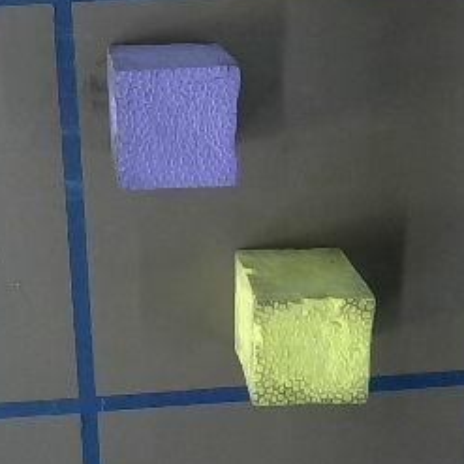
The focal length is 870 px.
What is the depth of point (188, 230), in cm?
48.3
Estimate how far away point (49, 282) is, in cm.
48.8
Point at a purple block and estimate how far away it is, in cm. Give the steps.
Position in the image: (173, 94)
Opposite edges: (111, 118), (235, 114)
Size in pixels = √((235 − 111)² + (118 − 114)²) = 124 px
Physical size ≈ 5.7 cm
Depth = focal length × physical size / size in pixels = 870 × 5.7 / 124 = 40.0 cm
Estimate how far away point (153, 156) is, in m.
0.407
